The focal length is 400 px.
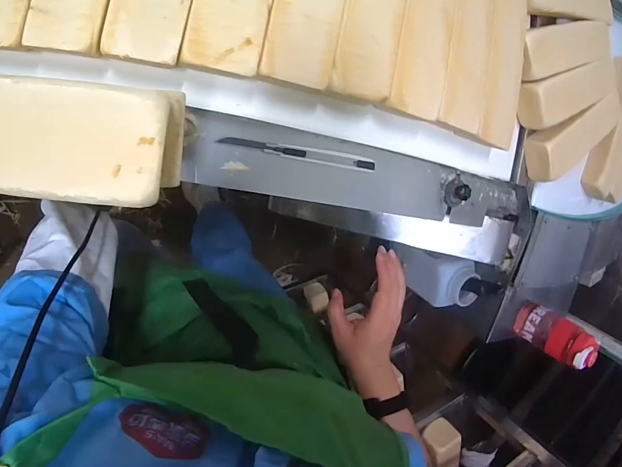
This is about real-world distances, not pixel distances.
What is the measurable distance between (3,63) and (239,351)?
0.405 meters

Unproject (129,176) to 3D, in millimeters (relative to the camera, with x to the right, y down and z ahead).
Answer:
(-114, -35, 233)

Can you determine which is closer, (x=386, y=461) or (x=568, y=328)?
(x=386, y=461)

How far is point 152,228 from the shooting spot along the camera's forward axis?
4.030 ft

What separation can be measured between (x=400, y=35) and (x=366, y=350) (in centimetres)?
37.2

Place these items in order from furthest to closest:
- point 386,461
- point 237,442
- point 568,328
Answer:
point 568,328, point 386,461, point 237,442

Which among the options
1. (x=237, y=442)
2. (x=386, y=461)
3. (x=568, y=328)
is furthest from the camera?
(x=568, y=328)

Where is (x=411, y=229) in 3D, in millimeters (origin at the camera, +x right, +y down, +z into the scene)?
(166, -5, 644)

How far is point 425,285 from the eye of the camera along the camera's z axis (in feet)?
2.526

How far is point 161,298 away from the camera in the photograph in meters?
0.545

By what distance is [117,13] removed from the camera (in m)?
0.292

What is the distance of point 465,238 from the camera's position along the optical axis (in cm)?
63.1

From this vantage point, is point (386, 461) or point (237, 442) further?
point (386, 461)

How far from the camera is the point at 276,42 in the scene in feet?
1.179

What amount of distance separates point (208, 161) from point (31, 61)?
0.226 metres

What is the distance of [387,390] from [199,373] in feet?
1.008

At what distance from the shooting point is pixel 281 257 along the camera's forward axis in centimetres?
147.0

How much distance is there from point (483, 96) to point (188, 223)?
3.205ft

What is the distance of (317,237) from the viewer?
149.9 centimetres

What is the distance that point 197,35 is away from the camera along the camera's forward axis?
32.9cm

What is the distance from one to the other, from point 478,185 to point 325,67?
1.095 feet

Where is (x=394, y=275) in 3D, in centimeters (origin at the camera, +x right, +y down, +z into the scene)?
(10.7, 5.3, 49.9)
